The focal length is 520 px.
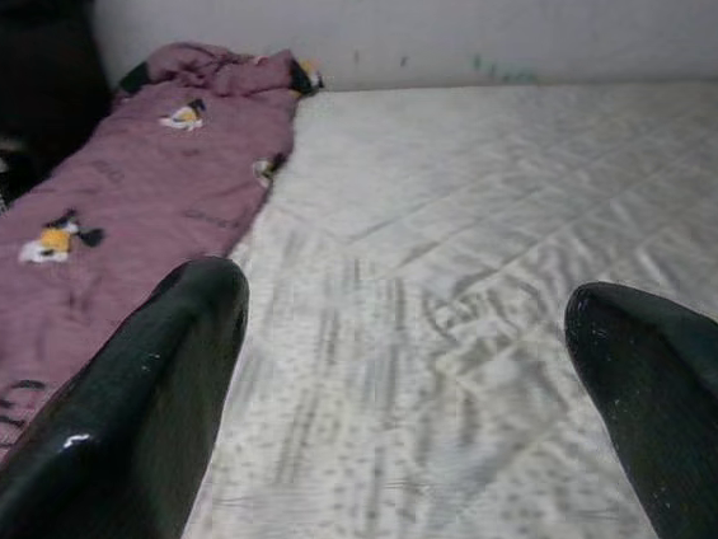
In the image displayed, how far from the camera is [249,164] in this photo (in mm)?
890

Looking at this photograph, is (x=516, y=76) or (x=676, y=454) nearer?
(x=676, y=454)

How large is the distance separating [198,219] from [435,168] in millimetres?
401

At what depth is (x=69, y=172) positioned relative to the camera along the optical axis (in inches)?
36.27

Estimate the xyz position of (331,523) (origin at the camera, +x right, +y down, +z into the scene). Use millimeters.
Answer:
(-21, 193, 397)

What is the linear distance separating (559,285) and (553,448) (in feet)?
0.76

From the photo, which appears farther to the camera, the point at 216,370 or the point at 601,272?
the point at 601,272

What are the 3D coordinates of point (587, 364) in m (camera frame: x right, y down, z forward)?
(0.042, 0.018, 0.094)

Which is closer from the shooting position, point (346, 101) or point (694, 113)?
point (694, 113)

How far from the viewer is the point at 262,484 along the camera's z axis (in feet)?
1.41

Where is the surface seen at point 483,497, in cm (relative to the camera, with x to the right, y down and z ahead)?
(9.7, 17.8, 40.3)

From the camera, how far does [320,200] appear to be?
0.82 meters

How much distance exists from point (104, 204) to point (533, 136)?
767mm

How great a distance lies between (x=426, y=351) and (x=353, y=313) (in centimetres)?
10.2

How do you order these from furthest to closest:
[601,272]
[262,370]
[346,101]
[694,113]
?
[346,101] → [694,113] → [601,272] → [262,370]

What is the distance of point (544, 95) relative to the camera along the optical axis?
116.8cm

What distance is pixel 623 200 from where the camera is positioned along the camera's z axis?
75.7 centimetres

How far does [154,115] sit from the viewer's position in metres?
1.08

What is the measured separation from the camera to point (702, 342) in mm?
68

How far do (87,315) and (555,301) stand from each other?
1.752ft

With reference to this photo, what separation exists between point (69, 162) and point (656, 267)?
0.98 meters

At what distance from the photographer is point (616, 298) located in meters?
0.09

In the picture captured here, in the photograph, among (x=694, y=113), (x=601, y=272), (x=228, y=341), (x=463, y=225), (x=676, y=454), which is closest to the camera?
(x=676, y=454)
